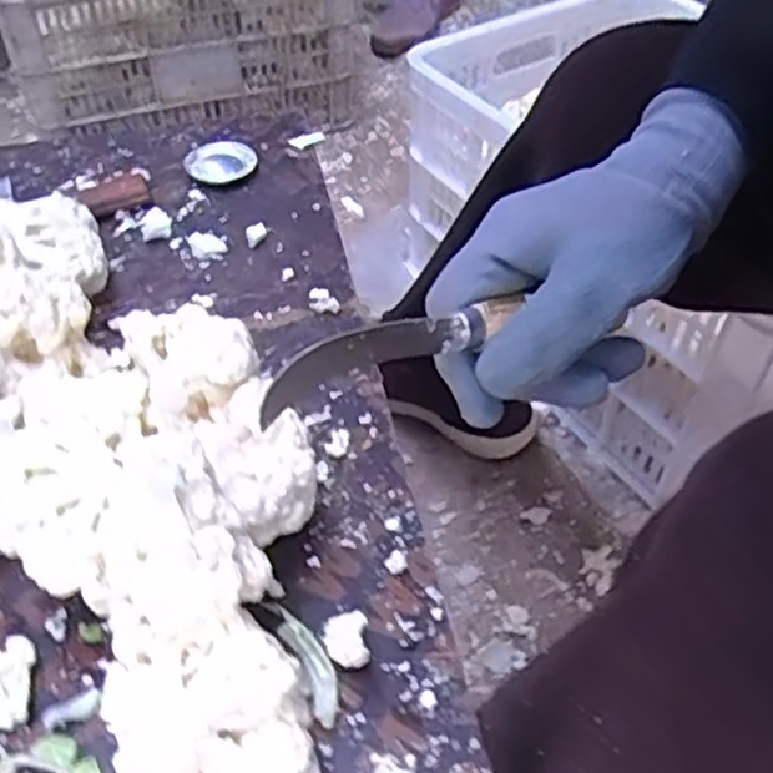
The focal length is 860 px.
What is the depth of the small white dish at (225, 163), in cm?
80.7
